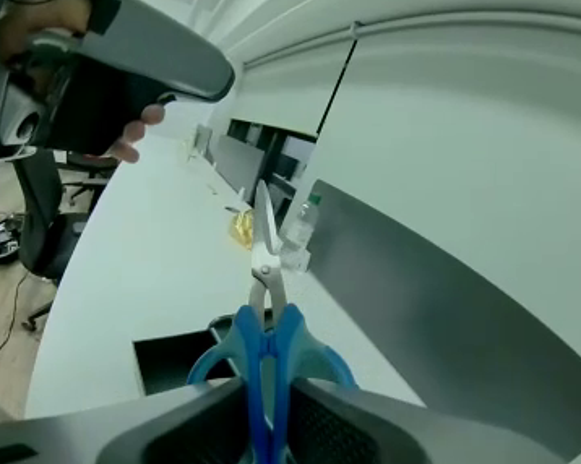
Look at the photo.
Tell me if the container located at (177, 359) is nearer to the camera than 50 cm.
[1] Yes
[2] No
[1] Yes
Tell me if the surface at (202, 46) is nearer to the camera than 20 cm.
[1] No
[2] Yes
[2] Yes
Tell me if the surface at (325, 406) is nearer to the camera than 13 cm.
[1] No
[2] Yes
[2] Yes
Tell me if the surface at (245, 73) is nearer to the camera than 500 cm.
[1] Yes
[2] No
[1] Yes
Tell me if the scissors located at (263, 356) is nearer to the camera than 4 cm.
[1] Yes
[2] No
[2] No
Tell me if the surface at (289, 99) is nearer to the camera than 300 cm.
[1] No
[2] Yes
[2] Yes
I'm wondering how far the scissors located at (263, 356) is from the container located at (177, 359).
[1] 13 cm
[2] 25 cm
[2] 25 cm
